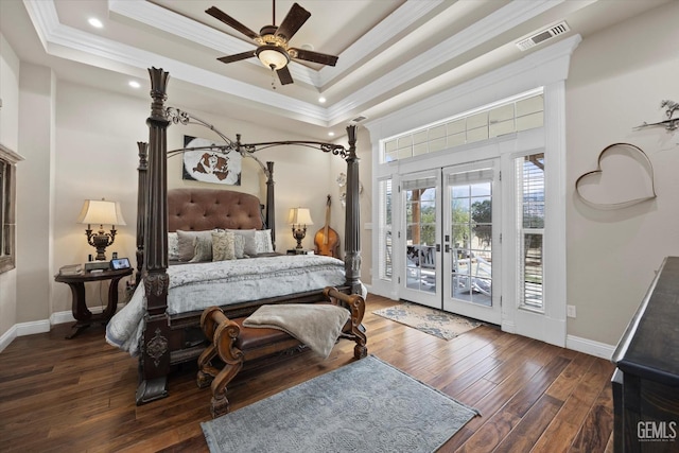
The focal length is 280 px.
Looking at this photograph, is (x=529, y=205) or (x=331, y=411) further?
(x=529, y=205)

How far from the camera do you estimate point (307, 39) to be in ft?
11.4

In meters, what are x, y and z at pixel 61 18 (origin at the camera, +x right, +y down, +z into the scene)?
(-2.80, -2.09, 2.77)

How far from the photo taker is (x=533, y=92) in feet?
10.2

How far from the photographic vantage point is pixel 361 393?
81.0 inches

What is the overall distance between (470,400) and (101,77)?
5120 millimetres

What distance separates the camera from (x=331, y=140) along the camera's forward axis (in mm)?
5812

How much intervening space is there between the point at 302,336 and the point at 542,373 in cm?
204

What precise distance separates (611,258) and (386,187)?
9.90 ft

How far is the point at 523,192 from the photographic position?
315cm

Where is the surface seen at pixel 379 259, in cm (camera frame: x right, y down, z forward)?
(71, 58, 489)

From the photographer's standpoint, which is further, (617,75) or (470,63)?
(470,63)

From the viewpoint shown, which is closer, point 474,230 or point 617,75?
point 617,75

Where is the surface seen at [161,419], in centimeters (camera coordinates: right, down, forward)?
(-114, 124, 177)

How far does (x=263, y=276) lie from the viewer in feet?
8.27

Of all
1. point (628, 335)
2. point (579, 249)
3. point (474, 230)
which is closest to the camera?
point (628, 335)

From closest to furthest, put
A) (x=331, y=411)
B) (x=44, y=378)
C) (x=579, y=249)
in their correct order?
(x=331, y=411)
(x=44, y=378)
(x=579, y=249)

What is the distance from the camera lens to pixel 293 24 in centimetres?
229

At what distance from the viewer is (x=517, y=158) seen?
126 inches

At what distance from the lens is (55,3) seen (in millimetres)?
2576

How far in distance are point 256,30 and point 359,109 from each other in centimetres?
181

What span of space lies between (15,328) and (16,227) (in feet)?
3.57

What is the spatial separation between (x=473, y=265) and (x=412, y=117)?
241 centimetres
